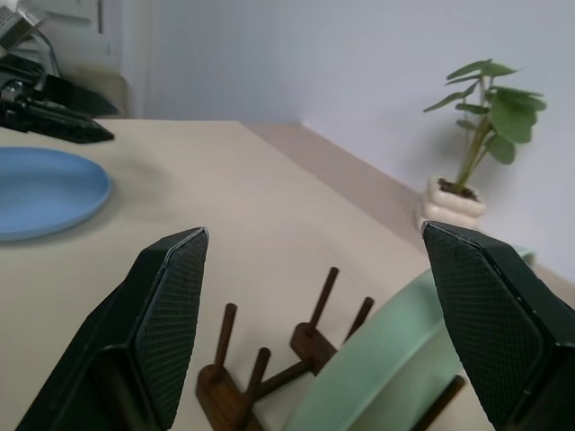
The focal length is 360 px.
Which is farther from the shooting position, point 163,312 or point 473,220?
point 473,220

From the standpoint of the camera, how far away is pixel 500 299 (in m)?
0.07

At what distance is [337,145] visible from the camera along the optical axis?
849mm

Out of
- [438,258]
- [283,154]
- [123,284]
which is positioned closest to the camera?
[123,284]

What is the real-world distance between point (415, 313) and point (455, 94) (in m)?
0.54

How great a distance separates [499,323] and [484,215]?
2.181ft

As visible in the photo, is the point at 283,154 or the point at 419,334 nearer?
the point at 419,334

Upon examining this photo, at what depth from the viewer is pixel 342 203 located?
59.3cm

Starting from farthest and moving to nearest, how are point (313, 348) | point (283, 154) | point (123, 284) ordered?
point (283, 154), point (313, 348), point (123, 284)

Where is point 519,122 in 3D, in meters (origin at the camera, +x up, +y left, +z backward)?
(0.134, -0.339, -0.506)

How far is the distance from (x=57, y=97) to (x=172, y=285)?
0.34 m

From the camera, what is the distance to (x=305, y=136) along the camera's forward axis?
862 mm

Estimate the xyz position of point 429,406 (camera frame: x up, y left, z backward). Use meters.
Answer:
(-0.105, -0.080, -0.193)

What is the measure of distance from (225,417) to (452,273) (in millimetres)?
213

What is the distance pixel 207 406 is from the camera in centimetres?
24.9

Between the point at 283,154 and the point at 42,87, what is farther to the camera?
the point at 283,154

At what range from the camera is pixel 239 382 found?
0.920ft

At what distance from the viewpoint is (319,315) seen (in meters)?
0.30

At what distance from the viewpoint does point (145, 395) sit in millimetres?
61

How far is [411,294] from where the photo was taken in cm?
11.0

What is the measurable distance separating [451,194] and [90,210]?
0.52 meters

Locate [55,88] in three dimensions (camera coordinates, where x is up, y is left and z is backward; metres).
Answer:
(0.117, 0.210, -0.320)
